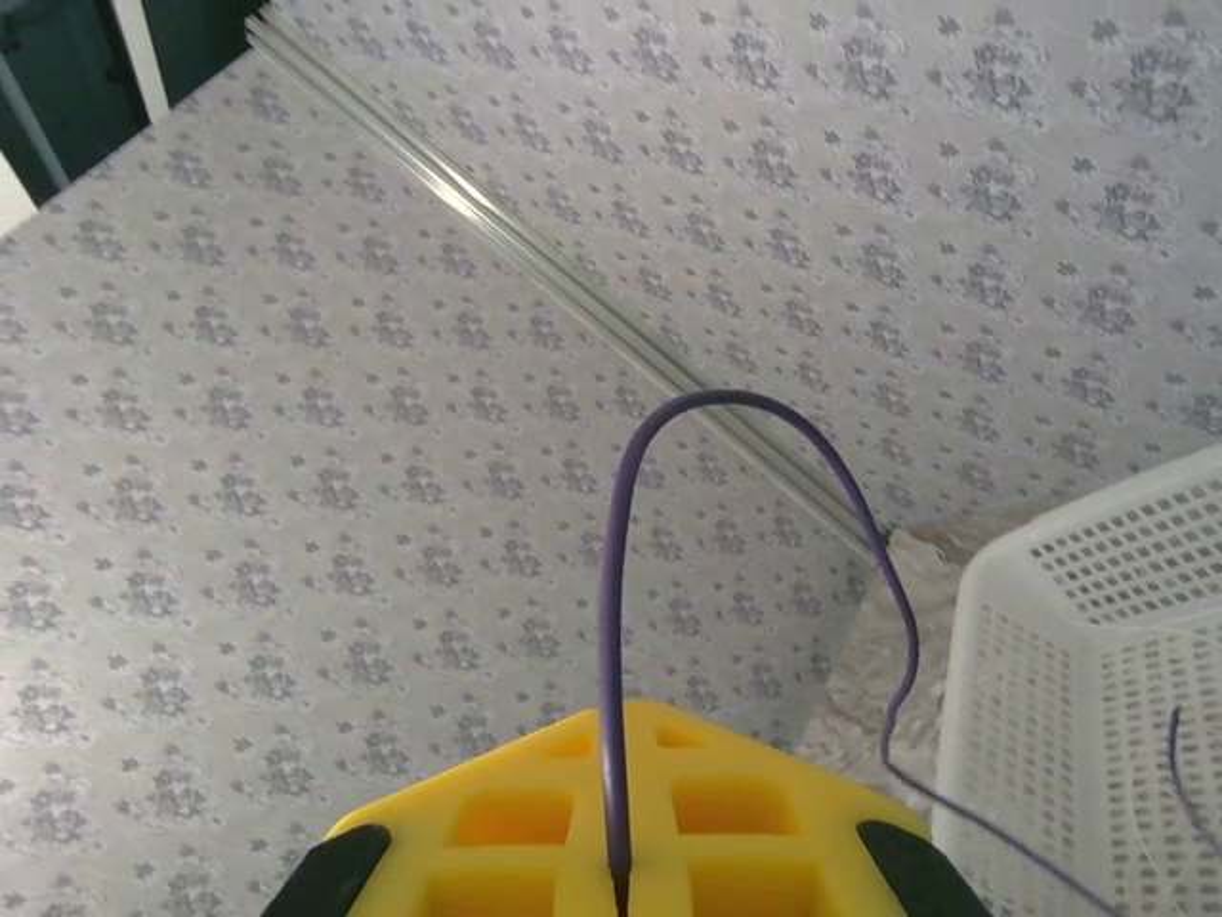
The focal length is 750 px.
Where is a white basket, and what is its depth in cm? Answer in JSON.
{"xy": [1089, 619], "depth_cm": 56.7}
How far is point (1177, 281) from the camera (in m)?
0.518
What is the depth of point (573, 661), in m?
0.795
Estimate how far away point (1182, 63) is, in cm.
42.3
